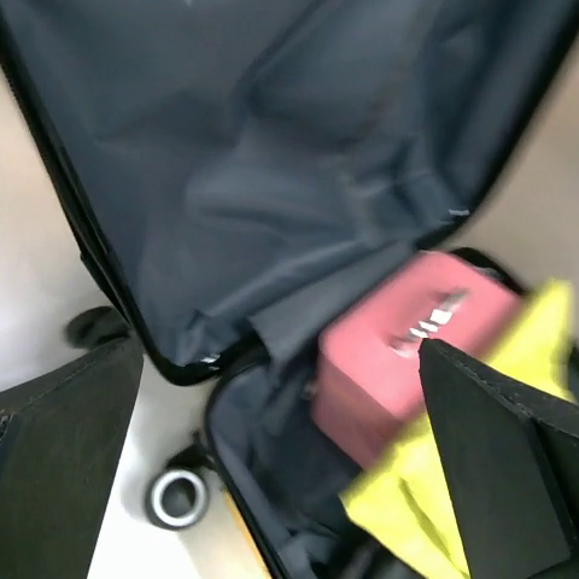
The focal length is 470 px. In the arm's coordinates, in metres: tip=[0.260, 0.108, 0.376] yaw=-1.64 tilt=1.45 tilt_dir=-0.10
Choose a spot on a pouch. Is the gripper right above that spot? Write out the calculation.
Pouch: pixel (391, 363)
Going straight down, the gripper lands at: (197, 506)
Offset right in the image ≈ 0.143 m
Offset up in the image ≈ 0.100 m
Image right, in the arm's axes = (cos(yaw), sin(yaw)) = (cos(-1.64), sin(-1.64)) = (-0.069, -0.998)
Image up, in the arm's axes = (-sin(yaw), cos(yaw)) = (0.998, -0.069)
Move = offset right × image right + offset up × image up = 0.143 × (-0.069, -0.998) + 0.100 × (0.998, -0.069) = (0.090, -0.150) m
New position = tip + move = (0.260, 0.108) + (0.090, -0.150) = (0.350, -0.042) m
Length of the move = √(0.090² + (-0.150)²) = 0.175 m
Lined up (within 0.02 m)? 0.175 ≥ 0.02, so no
